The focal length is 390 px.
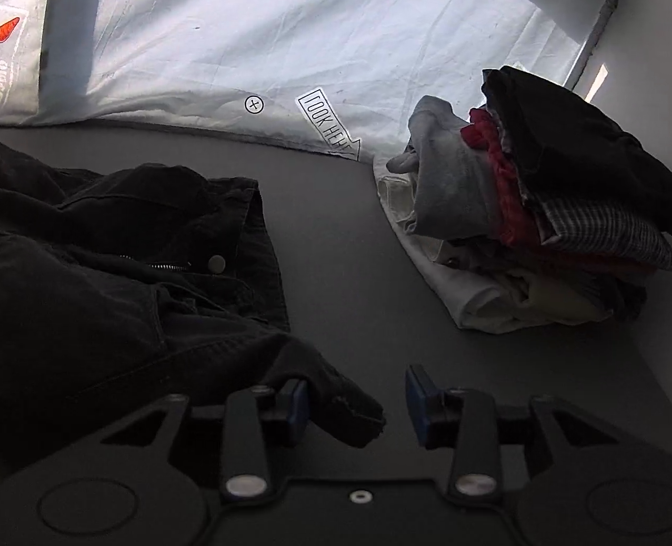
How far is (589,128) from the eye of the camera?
1.078ft

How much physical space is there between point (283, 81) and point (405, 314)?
0.41 metres

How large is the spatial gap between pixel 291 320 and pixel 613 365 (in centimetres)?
41.2

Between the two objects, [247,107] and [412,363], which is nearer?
[412,363]

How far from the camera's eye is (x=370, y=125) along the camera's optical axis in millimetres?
606

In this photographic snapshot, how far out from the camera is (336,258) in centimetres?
40.3

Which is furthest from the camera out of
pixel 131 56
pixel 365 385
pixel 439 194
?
pixel 131 56

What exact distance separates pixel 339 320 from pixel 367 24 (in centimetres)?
45.1

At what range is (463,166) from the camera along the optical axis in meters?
0.35

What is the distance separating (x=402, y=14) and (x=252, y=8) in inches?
8.89

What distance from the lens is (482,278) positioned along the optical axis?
383 mm

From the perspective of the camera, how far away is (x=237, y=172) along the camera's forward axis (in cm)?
48.1

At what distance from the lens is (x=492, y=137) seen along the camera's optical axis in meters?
0.35

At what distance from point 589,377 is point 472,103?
0.49 meters

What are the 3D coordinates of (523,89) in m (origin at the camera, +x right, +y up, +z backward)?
(0.183, 0.183, -0.324)

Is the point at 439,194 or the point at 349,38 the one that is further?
the point at 349,38

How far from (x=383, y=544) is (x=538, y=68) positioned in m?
0.77

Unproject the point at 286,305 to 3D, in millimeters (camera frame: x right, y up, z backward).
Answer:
(-42, -27, -328)

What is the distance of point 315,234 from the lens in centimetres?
42.7

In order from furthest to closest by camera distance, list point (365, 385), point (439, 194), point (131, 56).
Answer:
1. point (131, 56)
2. point (439, 194)
3. point (365, 385)

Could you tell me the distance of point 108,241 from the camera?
0.28 m

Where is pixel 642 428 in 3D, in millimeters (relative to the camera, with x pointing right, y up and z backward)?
(355, -186, -326)
